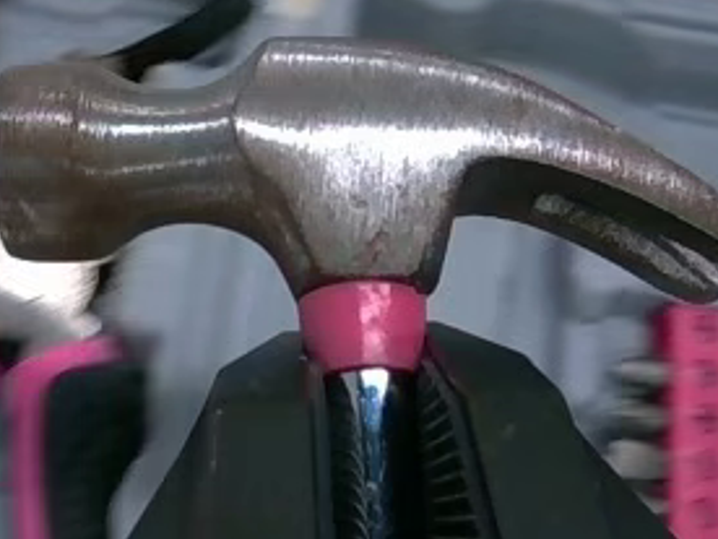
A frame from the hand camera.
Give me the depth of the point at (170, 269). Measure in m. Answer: 0.166 m.
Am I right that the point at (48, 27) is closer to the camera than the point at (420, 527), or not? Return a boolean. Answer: False
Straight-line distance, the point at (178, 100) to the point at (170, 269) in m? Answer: 0.070 m.
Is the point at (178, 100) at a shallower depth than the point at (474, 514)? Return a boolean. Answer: False
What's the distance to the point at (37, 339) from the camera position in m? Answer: 0.159 m.
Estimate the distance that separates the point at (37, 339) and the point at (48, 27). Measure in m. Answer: 0.068 m.
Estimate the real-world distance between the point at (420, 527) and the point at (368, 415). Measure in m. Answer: 0.011 m.
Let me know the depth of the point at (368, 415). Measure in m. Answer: 0.087 m.
